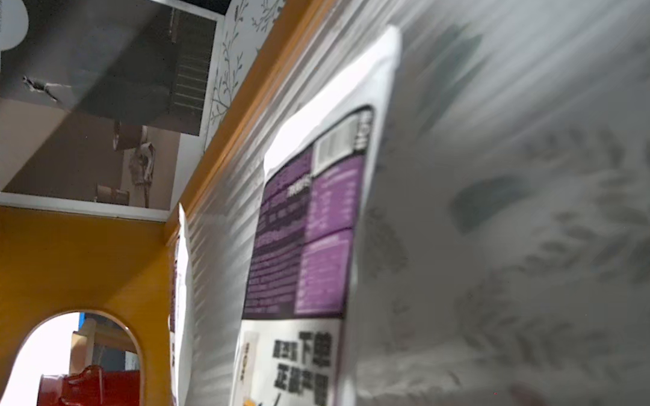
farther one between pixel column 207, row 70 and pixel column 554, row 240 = Pixel column 207, row 70
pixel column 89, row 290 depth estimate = 305 mm
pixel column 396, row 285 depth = 133 mm
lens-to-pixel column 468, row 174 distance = 115 mm
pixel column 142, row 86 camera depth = 321 mm
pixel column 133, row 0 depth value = 304 mm
